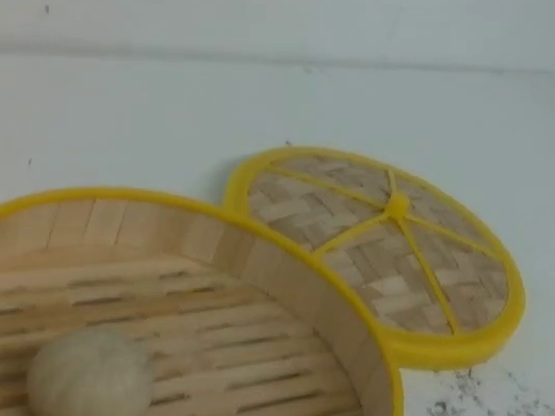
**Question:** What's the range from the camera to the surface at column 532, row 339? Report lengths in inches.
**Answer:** About 25.1 inches.

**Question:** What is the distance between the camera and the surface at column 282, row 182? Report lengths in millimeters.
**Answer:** Close to 648 millimeters.

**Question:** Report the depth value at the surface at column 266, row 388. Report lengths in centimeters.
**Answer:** Its depth is about 47.1 centimeters.

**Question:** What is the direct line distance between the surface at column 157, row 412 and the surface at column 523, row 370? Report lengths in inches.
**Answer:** Looks like 10.7 inches.

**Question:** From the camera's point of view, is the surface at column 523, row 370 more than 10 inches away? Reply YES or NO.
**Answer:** YES.

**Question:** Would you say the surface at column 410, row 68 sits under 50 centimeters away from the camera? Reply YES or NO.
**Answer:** NO.

